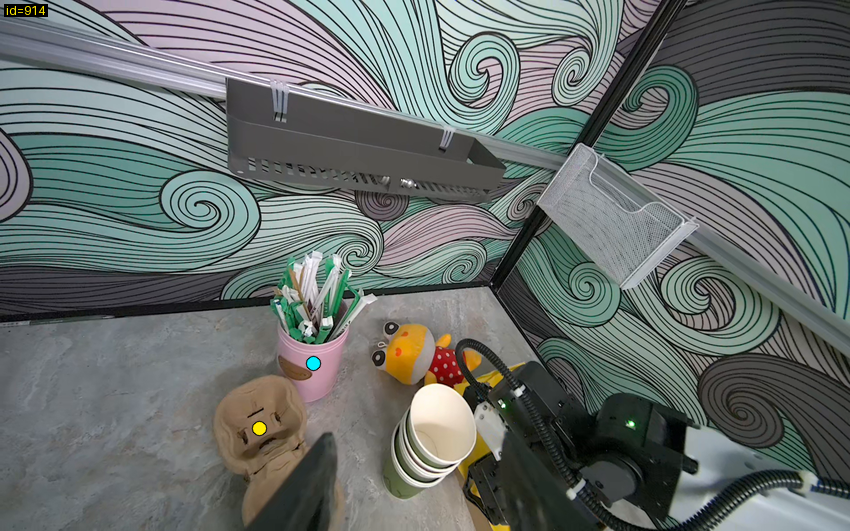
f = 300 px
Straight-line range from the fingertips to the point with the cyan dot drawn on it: thirty-nine centimetres.
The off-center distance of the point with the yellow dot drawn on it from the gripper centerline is twenty-three centimetres to the left.
